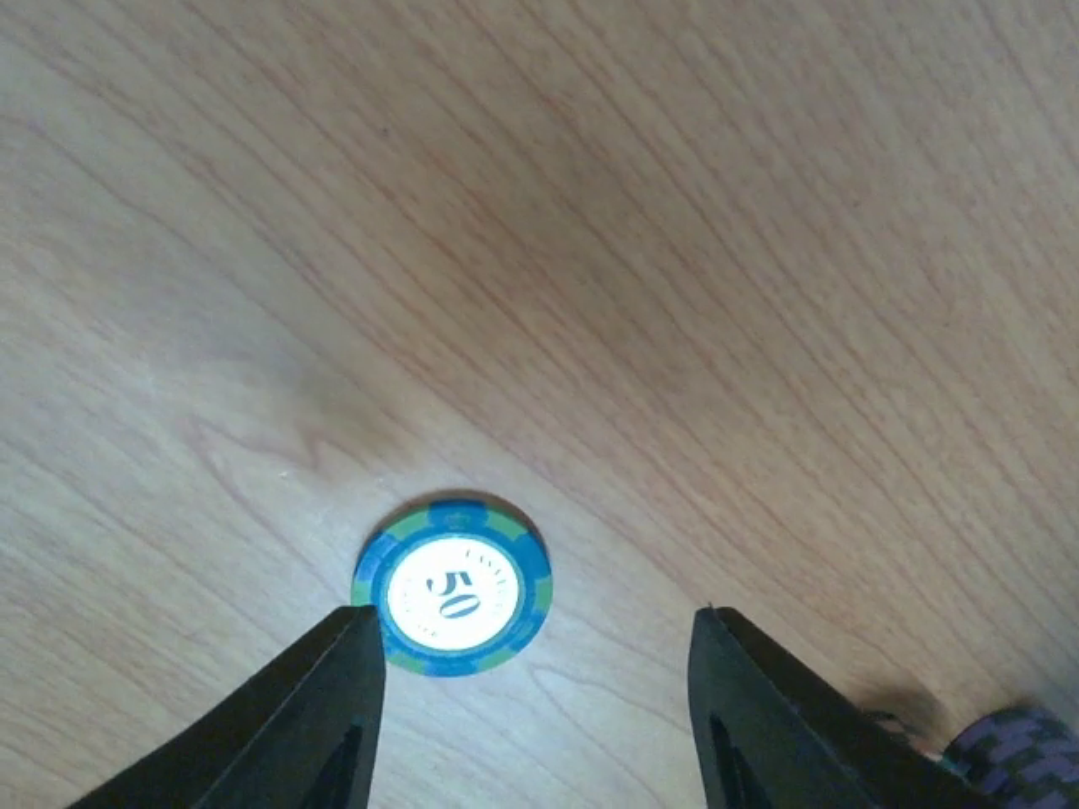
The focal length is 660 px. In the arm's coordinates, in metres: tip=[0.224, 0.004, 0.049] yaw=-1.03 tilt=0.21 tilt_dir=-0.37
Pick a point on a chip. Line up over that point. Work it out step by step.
Chip: pixel (456, 573)
Spot straight below the gripper: (508, 532)
Error right in the image ≈ -0.010 m
Error up in the image ≈ -0.009 m
Image right, in the arm's axes = (cos(yaw), sin(yaw)) = (cos(-1.03), sin(-1.03)) = (0.515, -0.857)
Image up, in the arm's axes = (-sin(yaw), cos(yaw)) = (0.857, 0.515)
Move = error right · image right + error up · image up = -0.010 · (0.515, -0.857) + (-0.009) · (0.857, 0.515) = (-0.013, 0.004) m
Target = tip + move = (0.224, 0.004) + (-0.013, 0.004) = (0.211, 0.008) m
Distance to move = √((-0.013)² + 0.004²) = 0.014 m
Lined up before the move (within 0.02 m)? 0.014 < 0.02, so yes
